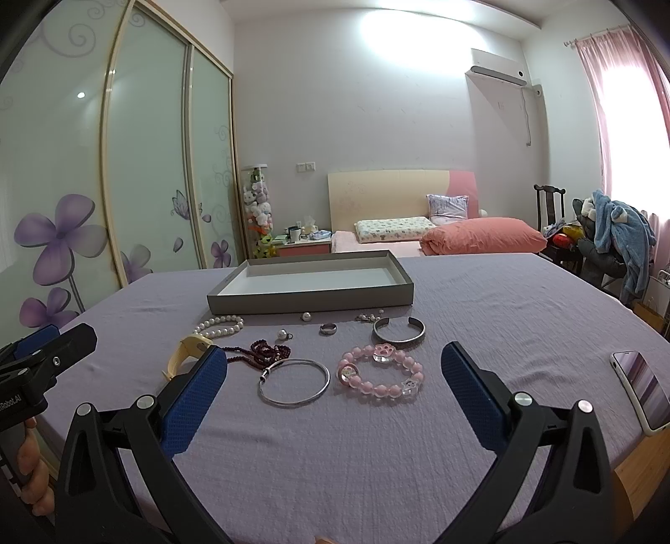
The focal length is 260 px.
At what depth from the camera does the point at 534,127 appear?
6.680 feet

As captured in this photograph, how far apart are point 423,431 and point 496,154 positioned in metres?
2.980

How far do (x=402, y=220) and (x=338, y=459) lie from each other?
226.1cm

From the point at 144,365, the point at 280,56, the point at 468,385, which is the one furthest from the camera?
the point at 280,56

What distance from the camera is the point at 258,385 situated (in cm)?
23.9

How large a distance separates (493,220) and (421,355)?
4.726 feet

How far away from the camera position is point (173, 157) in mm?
1313

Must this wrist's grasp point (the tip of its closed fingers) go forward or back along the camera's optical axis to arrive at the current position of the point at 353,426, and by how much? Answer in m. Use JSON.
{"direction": "forward", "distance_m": 0.055}

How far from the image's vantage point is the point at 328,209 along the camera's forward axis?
243.7 centimetres

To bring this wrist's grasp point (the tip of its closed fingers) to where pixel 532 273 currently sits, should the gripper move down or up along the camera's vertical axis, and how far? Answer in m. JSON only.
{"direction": "up", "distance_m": 0.034}

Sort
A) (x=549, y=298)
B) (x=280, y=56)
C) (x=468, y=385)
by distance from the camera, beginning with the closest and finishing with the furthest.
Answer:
(x=468, y=385)
(x=549, y=298)
(x=280, y=56)

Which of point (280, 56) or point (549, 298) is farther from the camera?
point (280, 56)

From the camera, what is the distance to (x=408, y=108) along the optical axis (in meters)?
2.104

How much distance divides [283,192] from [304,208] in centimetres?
25.8

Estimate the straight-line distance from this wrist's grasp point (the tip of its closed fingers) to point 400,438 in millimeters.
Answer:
112

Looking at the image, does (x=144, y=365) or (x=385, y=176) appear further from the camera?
(x=385, y=176)

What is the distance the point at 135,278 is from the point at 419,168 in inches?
96.78

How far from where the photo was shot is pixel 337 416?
19.6 cm

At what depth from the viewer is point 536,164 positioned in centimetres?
218.0

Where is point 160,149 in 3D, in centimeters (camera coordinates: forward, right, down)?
(116.2, -105.2, -73.5)

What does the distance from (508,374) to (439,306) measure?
0.558 feet

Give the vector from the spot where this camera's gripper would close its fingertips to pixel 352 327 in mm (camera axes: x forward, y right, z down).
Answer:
(210, 22, 38)

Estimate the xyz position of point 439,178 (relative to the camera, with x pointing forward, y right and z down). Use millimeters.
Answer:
(2257, 1011, -912)

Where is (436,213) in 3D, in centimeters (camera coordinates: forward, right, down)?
(224.8, 94.4, -54.7)

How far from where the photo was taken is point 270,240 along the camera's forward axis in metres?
2.354

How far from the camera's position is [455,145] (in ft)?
7.208

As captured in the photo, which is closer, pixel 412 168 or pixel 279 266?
pixel 279 266
